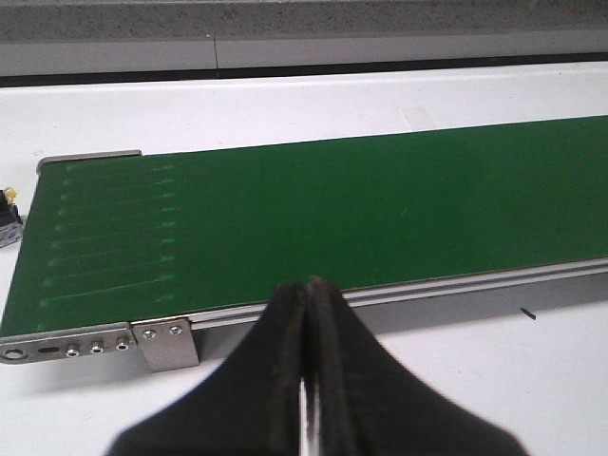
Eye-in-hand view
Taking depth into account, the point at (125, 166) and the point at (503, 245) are 29.2 centimeters apart.
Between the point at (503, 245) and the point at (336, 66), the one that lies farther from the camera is the point at (336, 66).
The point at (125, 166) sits 37.1 centimeters from the camera.
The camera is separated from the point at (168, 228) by 33.3 centimeters.
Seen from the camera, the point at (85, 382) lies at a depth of 32.7 centimeters.
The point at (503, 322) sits 37.5 centimeters from the camera.
